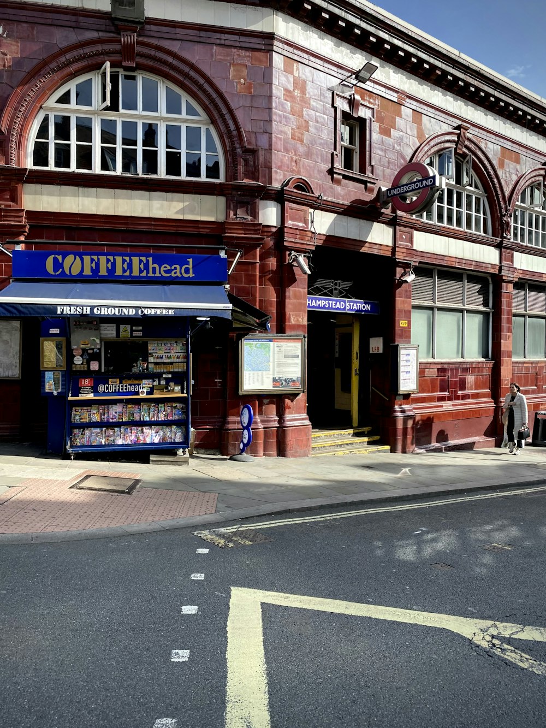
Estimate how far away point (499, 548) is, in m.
6.484
